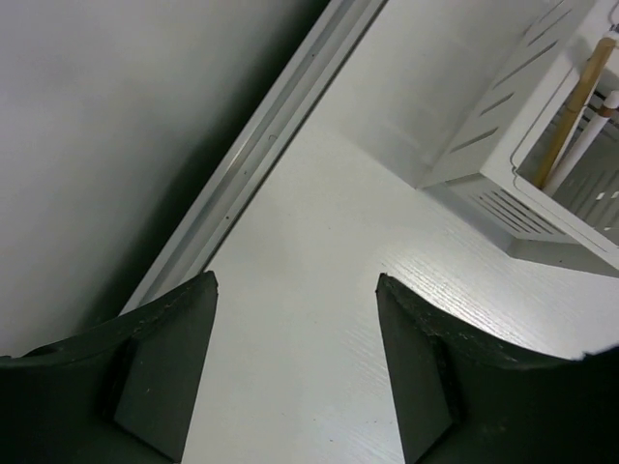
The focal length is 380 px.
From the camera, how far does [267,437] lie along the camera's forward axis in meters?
0.34

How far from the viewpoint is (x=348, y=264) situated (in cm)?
33.9

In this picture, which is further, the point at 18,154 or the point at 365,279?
the point at 365,279

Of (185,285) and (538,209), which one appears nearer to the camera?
(185,285)

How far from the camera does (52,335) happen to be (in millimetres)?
354

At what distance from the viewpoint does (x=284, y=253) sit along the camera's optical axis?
0.34 meters

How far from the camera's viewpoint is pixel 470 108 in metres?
0.33

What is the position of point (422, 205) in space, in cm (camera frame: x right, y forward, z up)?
(9.7, 33.7, 2.4)

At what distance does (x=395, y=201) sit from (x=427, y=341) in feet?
0.86

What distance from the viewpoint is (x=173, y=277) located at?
1.180 feet

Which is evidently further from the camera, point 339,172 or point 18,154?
point 339,172

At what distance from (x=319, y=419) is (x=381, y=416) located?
2.20 inches

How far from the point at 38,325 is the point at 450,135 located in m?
0.40

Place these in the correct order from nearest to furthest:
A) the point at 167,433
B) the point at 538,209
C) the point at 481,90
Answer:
1. the point at 167,433
2. the point at 538,209
3. the point at 481,90

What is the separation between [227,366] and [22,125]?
239 mm

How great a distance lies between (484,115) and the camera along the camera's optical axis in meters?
0.28

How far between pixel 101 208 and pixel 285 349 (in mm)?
201

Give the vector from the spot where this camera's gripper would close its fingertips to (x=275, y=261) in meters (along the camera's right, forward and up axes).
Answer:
(-0.027, 0.190, -0.007)

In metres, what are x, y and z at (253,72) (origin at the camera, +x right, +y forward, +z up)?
(-0.064, 0.408, 0.173)

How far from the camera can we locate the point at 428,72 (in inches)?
13.15

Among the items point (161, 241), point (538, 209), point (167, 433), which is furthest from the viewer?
point (161, 241)

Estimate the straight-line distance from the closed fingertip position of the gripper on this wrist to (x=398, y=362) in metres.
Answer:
0.05

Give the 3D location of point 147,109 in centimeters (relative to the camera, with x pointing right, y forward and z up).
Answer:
(-13.2, 30.1, 9.8)

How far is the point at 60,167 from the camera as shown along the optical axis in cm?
25.5

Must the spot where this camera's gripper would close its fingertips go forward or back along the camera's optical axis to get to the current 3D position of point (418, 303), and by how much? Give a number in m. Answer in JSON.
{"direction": "back", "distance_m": 0.042}

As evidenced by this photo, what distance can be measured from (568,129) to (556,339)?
0.20 m

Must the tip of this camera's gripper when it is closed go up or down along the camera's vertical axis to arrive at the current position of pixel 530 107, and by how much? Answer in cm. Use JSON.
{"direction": "up", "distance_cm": 8.7}
